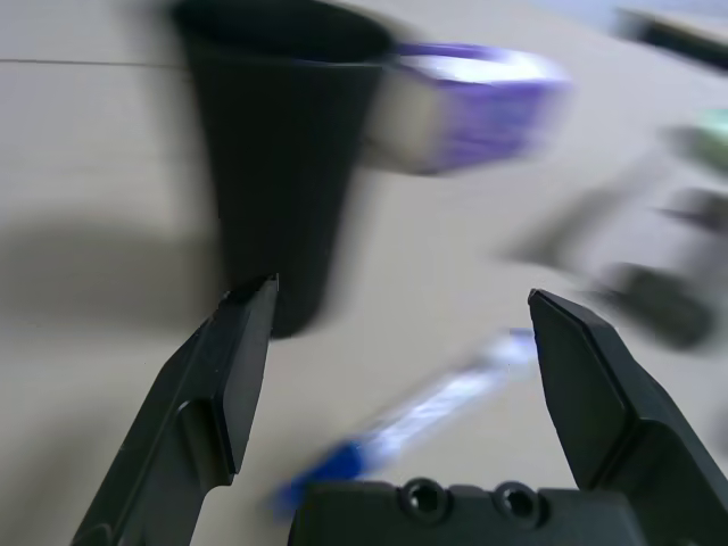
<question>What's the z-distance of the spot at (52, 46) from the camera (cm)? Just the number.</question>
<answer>46.1</answer>
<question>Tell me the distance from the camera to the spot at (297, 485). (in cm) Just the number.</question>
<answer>15.7</answer>
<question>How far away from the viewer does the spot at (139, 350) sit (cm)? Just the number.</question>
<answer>19.4</answer>
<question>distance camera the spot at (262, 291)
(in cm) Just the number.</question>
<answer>11.4</answer>
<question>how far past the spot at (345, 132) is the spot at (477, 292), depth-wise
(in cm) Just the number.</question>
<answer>10.6</answer>
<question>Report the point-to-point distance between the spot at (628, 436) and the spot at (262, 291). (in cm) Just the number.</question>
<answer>8.5</answer>
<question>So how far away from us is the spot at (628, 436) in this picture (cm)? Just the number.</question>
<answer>7.9</answer>
